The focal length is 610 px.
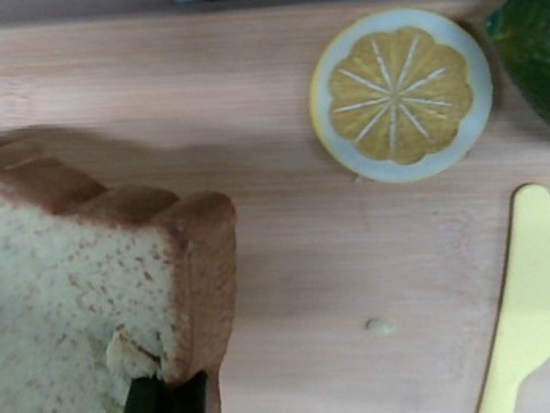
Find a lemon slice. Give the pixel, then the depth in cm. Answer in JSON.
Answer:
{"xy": [403, 95], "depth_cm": 20.4}

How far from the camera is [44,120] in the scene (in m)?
0.213

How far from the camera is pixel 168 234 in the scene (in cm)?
14.2

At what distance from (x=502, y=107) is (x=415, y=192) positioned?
40 millimetres

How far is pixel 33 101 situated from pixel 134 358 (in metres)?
0.108

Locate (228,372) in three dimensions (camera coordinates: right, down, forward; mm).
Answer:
(-20, 69, 256)

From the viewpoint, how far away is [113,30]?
200 mm

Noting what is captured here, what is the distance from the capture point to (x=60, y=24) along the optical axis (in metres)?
0.200

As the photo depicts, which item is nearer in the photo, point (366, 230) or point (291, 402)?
point (366, 230)

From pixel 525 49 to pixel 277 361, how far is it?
15.3 centimetres

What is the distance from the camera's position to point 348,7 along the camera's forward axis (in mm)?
196

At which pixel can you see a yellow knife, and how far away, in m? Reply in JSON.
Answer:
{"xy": [514, 352], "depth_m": 0.245}

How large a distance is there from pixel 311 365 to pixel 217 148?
0.099 m

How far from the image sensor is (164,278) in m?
0.144

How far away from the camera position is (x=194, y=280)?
14.7 centimetres

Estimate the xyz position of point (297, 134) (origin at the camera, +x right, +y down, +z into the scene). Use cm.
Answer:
(0.7, -2.5, 21.4)

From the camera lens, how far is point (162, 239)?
0.142 m

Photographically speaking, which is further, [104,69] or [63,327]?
[104,69]
